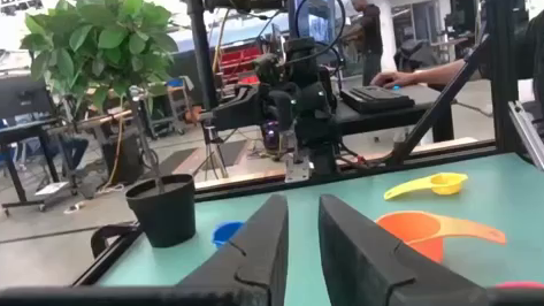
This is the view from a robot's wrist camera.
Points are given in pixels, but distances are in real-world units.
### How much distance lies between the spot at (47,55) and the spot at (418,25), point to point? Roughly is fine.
448 centimeters

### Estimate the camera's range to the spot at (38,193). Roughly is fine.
477 centimeters

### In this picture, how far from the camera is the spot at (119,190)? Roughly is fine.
442 centimeters

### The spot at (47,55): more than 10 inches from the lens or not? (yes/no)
Yes

